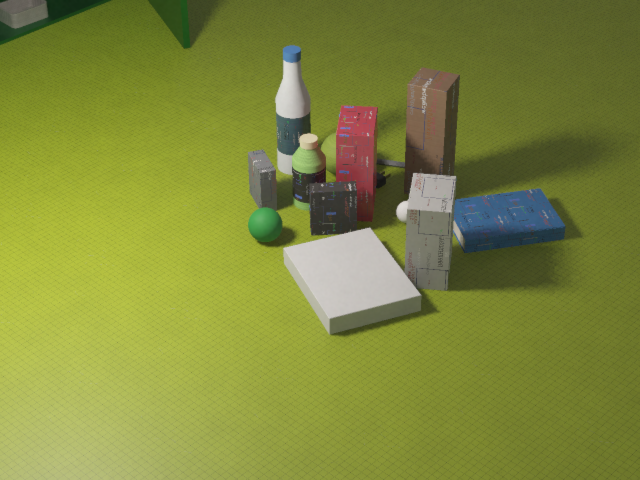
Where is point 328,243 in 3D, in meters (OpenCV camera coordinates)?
(0.014, 0.006, 2.084)

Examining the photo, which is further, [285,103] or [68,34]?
[68,34]

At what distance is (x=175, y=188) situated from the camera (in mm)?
2277

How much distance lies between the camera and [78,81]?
2.598 meters

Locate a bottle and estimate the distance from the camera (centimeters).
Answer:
(307, 169), 216.9 centimeters

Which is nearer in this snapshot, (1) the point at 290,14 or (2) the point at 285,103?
(2) the point at 285,103

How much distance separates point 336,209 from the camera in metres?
2.130

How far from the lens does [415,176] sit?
2027 millimetres

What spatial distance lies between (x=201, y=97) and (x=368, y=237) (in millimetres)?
606

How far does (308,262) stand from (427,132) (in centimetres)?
31.6

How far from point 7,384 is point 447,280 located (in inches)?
26.67

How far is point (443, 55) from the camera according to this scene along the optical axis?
2677 mm

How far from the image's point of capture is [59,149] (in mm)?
2386

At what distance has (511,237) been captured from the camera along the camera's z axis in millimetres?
2116

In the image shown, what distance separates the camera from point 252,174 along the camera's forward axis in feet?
7.271

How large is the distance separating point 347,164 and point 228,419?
1.718 ft

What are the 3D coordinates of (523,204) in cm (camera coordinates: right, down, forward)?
(34.0, -5.9, 218.1)

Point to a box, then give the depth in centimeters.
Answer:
(262, 180), 217.2 centimeters

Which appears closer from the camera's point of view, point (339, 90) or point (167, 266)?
point (167, 266)
